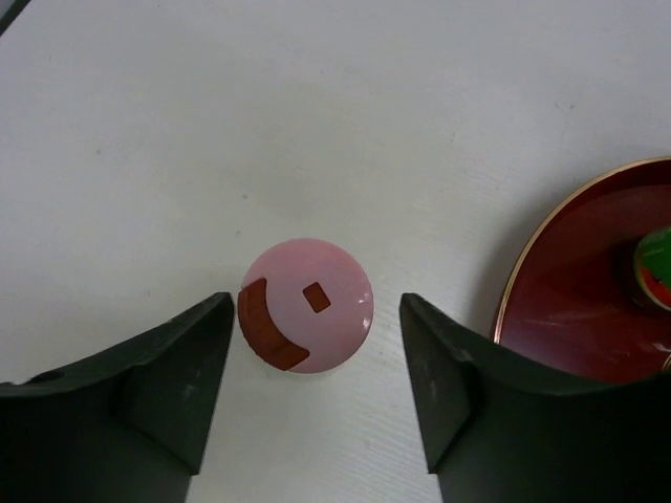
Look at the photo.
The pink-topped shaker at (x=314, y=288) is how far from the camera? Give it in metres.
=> approx. 0.141m
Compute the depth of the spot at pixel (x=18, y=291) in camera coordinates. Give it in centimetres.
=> approx. 23.6cm
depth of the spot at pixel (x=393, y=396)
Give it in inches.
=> approx. 9.3in
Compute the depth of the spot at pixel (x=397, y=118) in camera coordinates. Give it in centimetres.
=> approx. 27.9cm
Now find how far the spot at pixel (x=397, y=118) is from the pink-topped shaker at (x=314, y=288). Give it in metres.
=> approx. 0.182m
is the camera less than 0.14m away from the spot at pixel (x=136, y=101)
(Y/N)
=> N
